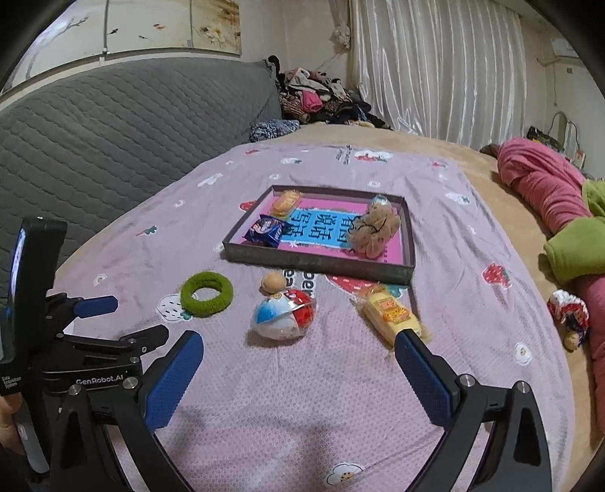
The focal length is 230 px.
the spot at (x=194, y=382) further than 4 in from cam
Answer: Yes
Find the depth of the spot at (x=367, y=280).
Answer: Approximately 324 mm
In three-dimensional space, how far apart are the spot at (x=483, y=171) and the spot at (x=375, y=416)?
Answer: Approximately 1091 mm
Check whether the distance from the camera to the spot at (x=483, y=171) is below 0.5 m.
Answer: No
